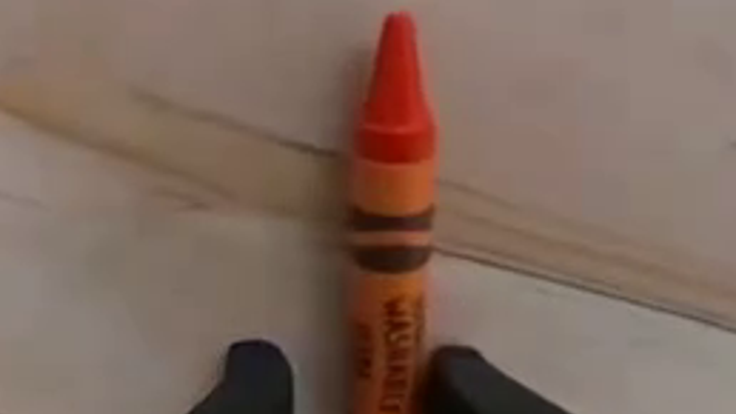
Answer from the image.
> So how far away from us is the spot at (x=509, y=178) in this picture? (in inches) No need to be exact. Digits only.
4
> I'd like to know the distance between the spot at (x=169, y=315) and the spot at (x=611, y=201). (in inches) No need to be exact. Digits only.
2
> Using depth, how far is the spot at (x=21, y=195) from the spot at (x=509, y=178)? (in inches) No need to be exact. Digits only.
2
> From the camera, how far is the spot at (x=603, y=349)? (in inches) No need to be exact. Digits only.
4
> From this vantage point, how far off is the spot at (x=472, y=181)? (in inches) No need to be exact. Digits only.
4
> what depth is the spot at (x=21, y=195) at
(in inches) No need to be exact. Digits only.
4
> depth of the spot at (x=169, y=315)
(in inches) No need to be exact. Digits only.
4
